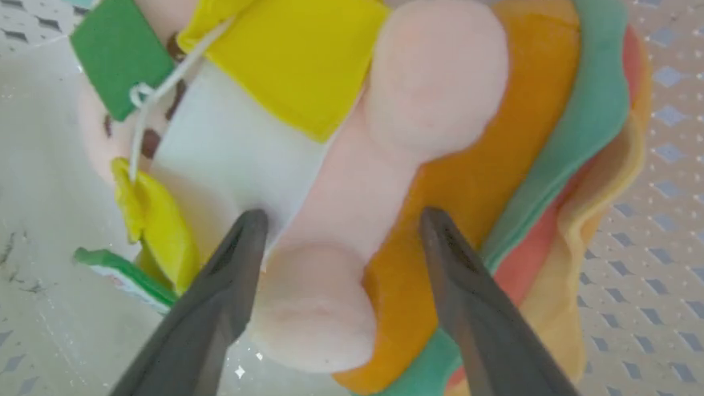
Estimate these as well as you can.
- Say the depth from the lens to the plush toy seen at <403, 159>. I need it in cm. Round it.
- 10 cm.
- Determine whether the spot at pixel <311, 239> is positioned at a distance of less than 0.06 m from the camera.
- No.
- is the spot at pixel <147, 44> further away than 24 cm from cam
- No.
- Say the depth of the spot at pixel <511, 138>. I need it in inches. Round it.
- 4 in.
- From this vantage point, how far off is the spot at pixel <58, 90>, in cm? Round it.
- 17 cm.
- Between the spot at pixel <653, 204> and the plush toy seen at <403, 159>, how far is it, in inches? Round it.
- 4 in.
